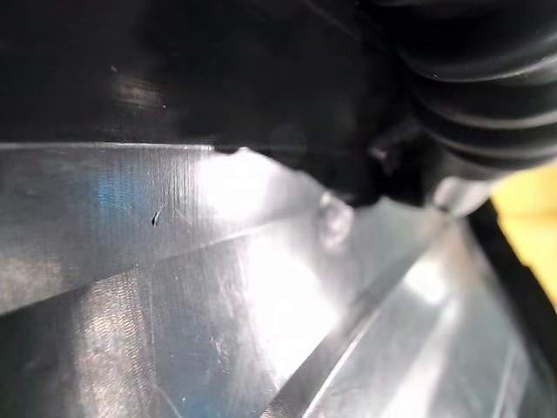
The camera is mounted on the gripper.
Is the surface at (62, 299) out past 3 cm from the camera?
Yep.
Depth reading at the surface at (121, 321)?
Around 6.7 cm.
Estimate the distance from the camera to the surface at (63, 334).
6.1 cm or so.
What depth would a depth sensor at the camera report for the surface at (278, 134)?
Depth: 10.8 cm.
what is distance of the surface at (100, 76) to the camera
Roughly 6.0 cm.
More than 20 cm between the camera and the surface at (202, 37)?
Nope.
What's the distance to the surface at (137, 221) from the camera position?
Its depth is about 6.3 cm.
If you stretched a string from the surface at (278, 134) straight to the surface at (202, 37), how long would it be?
That's roughly 4.5 cm.
